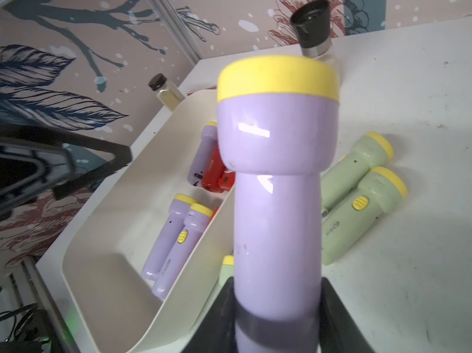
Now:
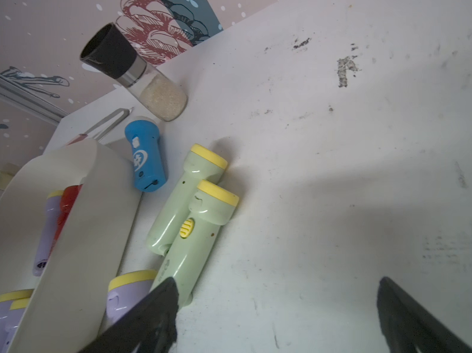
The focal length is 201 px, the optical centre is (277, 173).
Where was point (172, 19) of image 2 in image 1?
[341, 3]
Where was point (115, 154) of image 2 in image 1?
hidden
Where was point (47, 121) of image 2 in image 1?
[188, 58]
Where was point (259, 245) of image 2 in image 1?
[416, 246]
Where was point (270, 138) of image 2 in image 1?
[441, 153]
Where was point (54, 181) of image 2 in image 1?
[205, 112]
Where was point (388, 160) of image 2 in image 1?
out of view
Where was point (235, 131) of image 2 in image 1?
[397, 132]
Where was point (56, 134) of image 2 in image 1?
[194, 72]
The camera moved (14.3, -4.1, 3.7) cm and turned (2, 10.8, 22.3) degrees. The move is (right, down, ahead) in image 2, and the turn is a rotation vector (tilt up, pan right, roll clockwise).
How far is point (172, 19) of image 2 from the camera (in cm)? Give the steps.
Same point in image 1: (341, 3)
Lens distortion: small, but non-square pixels can throw off triangulation
Depth by eye: about 43.4 cm
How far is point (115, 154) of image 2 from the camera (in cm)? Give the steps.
Same point in image 1: hidden, so can't triangulate
Depth by eye: about 27.5 cm
